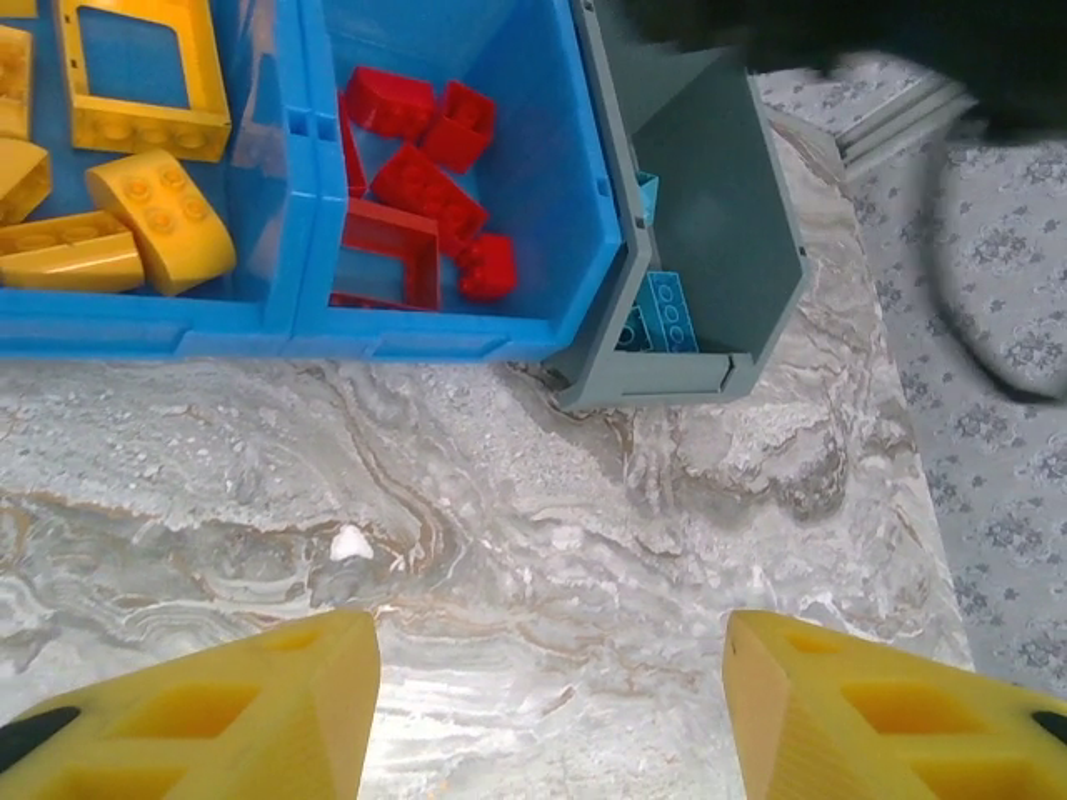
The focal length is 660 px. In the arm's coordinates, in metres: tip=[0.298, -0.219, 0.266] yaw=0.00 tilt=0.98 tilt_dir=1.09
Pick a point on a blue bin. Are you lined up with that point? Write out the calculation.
Blue bin: at (335, 325)
Where the gripper would land if lowered vertically: (237, 656)
Error right in the picture: about 0.010 m
Error up in the picture: about 0.140 m
Picture right, in the arm's axes = (cos(yaw), sin(yaw)) = (cos(0.00), sin(0.00)) = (1.000, 0.000)
Picture up, in the arm's axes = (-sin(yaw), cos(yaw)) = (0.000, 1.000)
Move = error right * picture right + error up * picture up = 0.010 * (1.000, 0.000) + 0.140 * (0.000, 1.000) = (0.010, 0.140) m
Target = tip + move = (0.298, -0.219) + (0.010, 0.140) = (0.308, -0.079) m
Distance to move = sqrt(0.010^2 + 0.140^2) = 0.140 m
Lined up (within 0.02 m)? 0.140 >= 0.02, so no
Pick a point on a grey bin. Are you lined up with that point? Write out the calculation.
Grey bin: at (734, 200)
Where the gripper would land if lowered vertically: (237, 656)
Error right in the picture: about 0.260 m
Error up in the picture: about 0.296 m
Picture right, in the arm's axes = (cos(yaw), sin(yaw)) = (cos(0.00), sin(0.00)) = (1.000, 0.000)
Picture up, in the arm's axes = (-sin(yaw), cos(yaw)) = (0.000, 1.000)
Move = error right * picture right + error up * picture up = 0.260 * (1.000, 0.000) + 0.296 * (0.000, 1.000) = (0.260, 0.296) m
Target = tip + move = (0.298, -0.219) + (0.260, 0.296) = (0.558, 0.077) m
Distance to move = sqrt(0.260^2 + 0.296^2) = 0.394 m
Lined up (within 0.02 m)? 0.394 >= 0.02, so no
